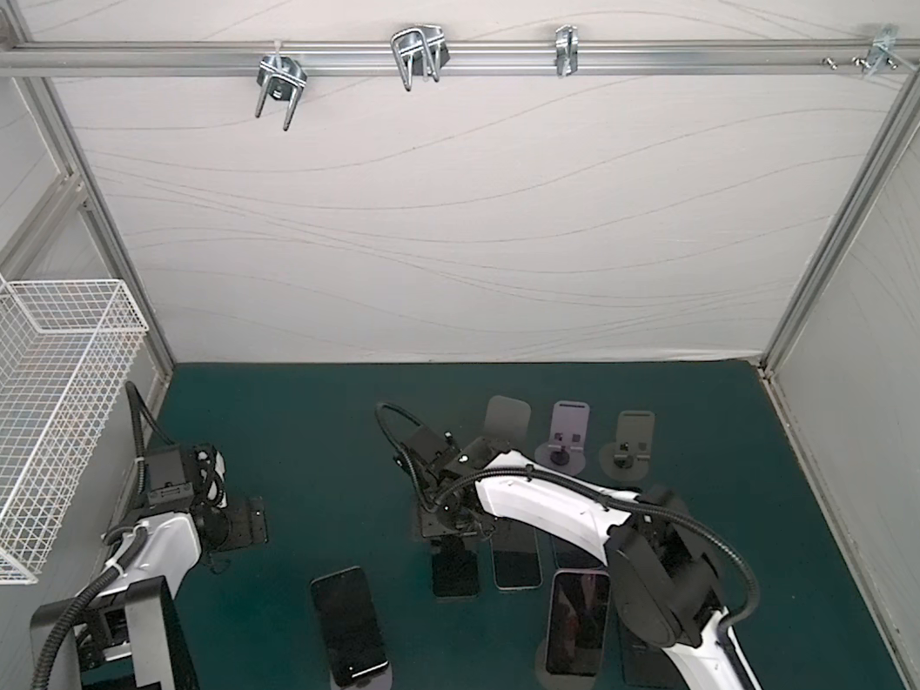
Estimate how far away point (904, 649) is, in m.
0.941
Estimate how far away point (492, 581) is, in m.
0.945
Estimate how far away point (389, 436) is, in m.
0.806
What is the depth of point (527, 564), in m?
0.966
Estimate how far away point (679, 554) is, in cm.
61.8
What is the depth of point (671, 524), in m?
0.590
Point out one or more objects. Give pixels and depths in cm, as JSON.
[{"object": "front left phone", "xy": [355, 642], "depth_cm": 79.8}, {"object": "front middle grey stand", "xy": [560, 684], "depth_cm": 85.5}, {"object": "front left grey stand", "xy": [376, 689], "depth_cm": 84.9}]
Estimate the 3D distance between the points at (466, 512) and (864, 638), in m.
0.628
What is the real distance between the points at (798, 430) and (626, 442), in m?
0.409
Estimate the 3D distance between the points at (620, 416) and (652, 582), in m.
0.489
